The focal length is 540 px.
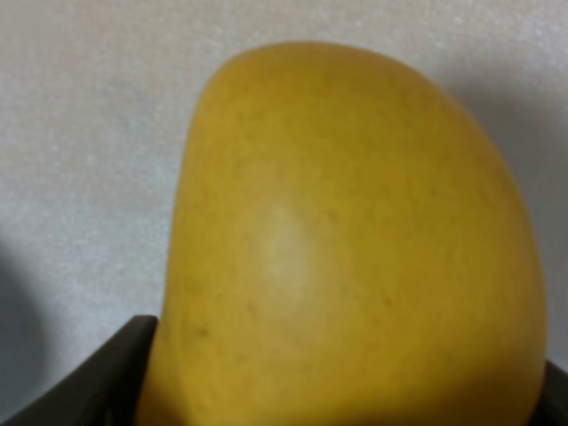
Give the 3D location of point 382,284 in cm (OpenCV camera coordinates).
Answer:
(1.2, 0.9, 6.6)

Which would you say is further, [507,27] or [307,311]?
[507,27]

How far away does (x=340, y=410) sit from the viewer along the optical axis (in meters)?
0.068

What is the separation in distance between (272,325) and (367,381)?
1.4cm

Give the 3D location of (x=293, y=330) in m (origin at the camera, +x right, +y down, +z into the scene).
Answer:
(0.001, 0.014, 0.067)

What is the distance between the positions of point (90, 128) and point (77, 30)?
0.027 meters

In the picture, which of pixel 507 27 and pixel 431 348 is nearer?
pixel 431 348

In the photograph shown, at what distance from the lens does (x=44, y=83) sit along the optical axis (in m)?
0.150

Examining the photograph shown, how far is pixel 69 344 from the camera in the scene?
194 millimetres

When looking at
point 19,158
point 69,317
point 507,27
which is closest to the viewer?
point 507,27

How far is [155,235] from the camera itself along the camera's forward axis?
0.562 ft

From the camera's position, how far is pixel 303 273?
0.218ft

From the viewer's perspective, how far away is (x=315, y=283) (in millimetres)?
66

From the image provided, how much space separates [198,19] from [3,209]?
8.6 centimetres

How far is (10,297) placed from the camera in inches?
7.30

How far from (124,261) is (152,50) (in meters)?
0.069

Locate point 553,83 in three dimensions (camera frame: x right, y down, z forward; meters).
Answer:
(0.071, -0.034, 0.145)

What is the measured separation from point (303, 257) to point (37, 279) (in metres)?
0.143

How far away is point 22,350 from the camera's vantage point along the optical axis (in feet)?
0.642

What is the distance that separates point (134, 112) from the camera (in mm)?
153

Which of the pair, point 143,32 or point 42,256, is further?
point 42,256

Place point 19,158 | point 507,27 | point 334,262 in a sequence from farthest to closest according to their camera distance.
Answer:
1. point 19,158
2. point 507,27
3. point 334,262

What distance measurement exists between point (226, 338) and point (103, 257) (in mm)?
117
